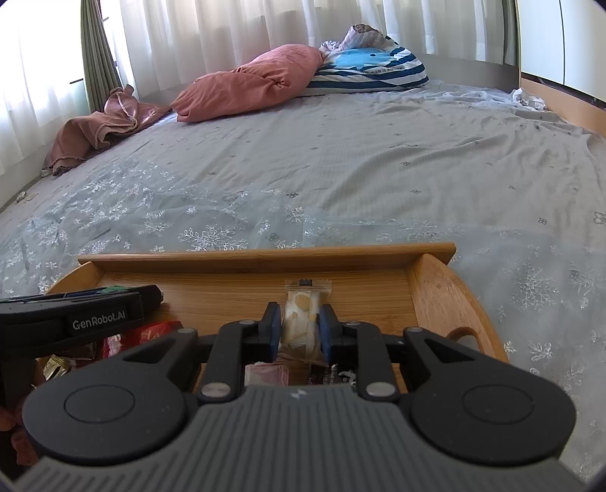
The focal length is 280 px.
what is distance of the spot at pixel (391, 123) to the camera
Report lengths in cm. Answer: 56.0 cm
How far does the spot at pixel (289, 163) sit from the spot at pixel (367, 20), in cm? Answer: 118.3 cm
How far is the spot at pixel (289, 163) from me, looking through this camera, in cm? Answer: 42.7 cm
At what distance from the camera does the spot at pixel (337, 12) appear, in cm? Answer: 103.6 cm
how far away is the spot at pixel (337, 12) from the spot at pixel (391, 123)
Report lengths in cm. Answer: 98.5 cm
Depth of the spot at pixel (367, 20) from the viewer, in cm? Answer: 103.5 cm
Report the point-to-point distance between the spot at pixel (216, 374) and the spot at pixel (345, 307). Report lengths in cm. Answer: 14.0 cm
